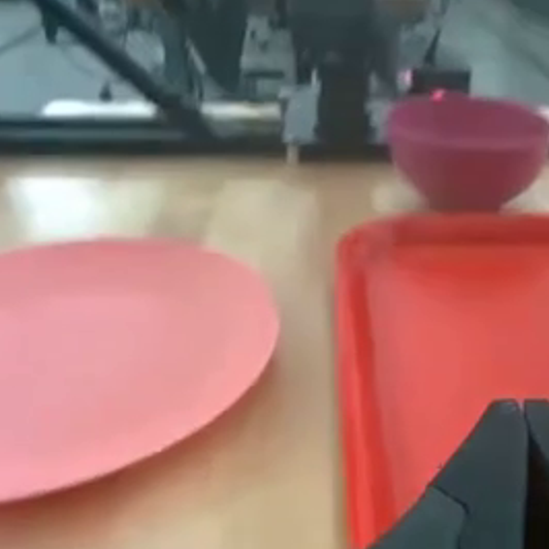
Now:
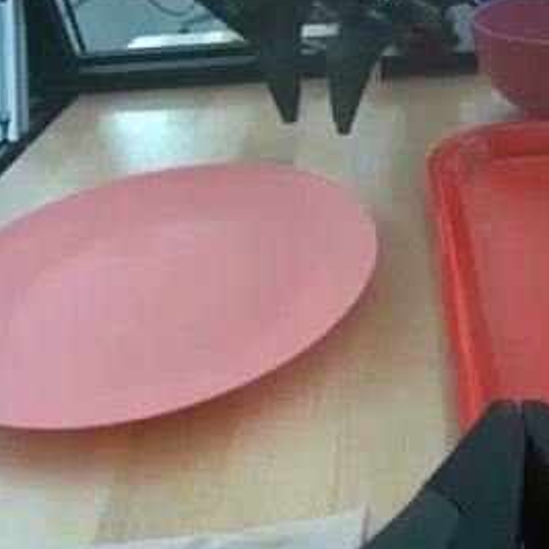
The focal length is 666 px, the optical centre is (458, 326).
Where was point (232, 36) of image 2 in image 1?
[152, 107]
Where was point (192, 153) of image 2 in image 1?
[100, 225]
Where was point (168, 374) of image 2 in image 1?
[53, 451]
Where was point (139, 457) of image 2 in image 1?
[13, 538]
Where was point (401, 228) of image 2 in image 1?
[305, 310]
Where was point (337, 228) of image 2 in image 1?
[241, 308]
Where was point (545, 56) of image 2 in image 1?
[451, 156]
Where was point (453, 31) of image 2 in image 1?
[370, 124]
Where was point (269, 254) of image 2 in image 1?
[170, 331]
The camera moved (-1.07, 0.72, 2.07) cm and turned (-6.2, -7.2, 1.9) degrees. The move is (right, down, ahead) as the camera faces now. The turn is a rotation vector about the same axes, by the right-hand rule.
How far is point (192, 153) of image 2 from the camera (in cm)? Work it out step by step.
In image 1: (100, 225)
Lens distortion: small
Corrected for the turn = (100, 225) rotated by (6.2, 7.2, -1.9) degrees = (191, 168)
Disparity in y = 168 - 153 = 15 px
Pixels from centre = 168 - 326 = -158 px
Depth = (focal length * move down - pixels from centre * move ahead) / disparity = (666 * 0.72 - (-158) * 2.07) / 15 = (479.52 - (-327.06)) / 15 = 806.58 / 15 = 53.8 cm
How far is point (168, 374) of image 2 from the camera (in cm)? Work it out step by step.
In image 1: (53, 451)
Lens distortion: small
Corrected for the turn = (53, 451) rotated by (6.2, 7.2, -1.9) degrees = (168, 383)
Disparity in y = 383 - 374 = 9 px, too small to triangulate
Depth by eye: about 33.6 cm
